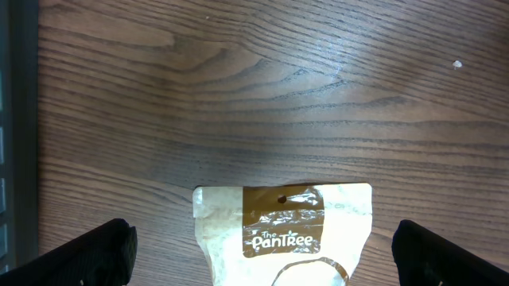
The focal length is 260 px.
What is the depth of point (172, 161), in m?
0.218
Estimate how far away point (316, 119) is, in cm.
20.9
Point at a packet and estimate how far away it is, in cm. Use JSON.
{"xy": [281, 234], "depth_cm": 22.3}
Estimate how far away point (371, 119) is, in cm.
21.0
